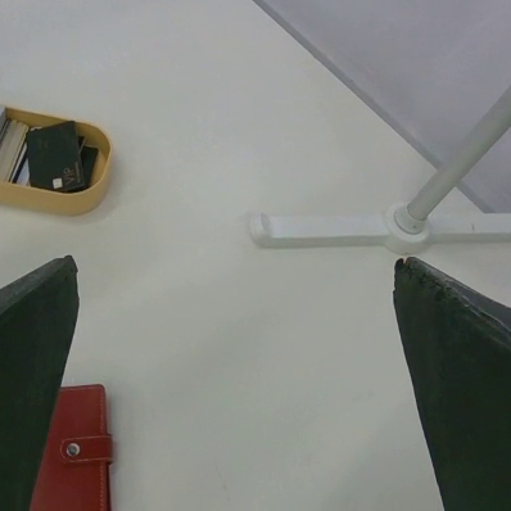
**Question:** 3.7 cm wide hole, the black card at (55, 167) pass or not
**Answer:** nope

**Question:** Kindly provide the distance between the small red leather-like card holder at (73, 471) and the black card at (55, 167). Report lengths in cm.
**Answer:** approx. 28.8 cm

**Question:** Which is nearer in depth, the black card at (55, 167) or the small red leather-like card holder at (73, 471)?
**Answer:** the small red leather-like card holder

